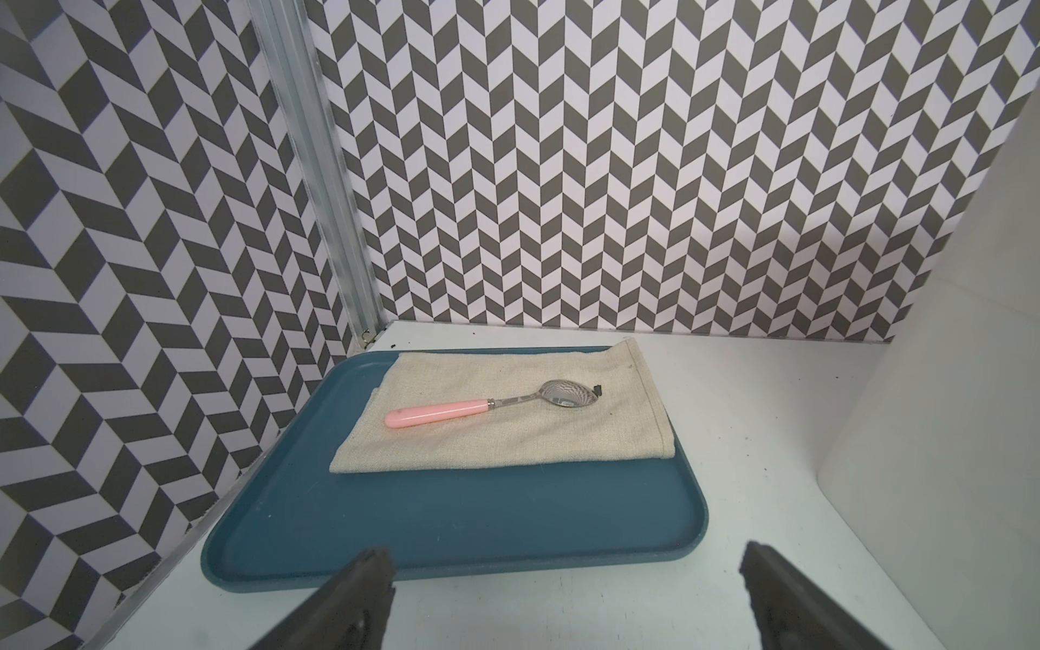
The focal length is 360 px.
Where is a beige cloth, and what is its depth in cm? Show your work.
Location: (536, 431)
Edges: (362, 414), (659, 397)
Size in the image = √((659 - 362)² + (414 - 397)²) = 297 px
True size ≈ 26.5 cm
Distance = focal length · true size / size in the image = 360 · 26.5 / 297 = 32.1 cm
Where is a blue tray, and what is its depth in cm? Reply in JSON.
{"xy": [456, 522], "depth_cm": 24.5}
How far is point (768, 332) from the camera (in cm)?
50.8
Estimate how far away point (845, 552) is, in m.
0.234
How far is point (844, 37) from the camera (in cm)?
34.9
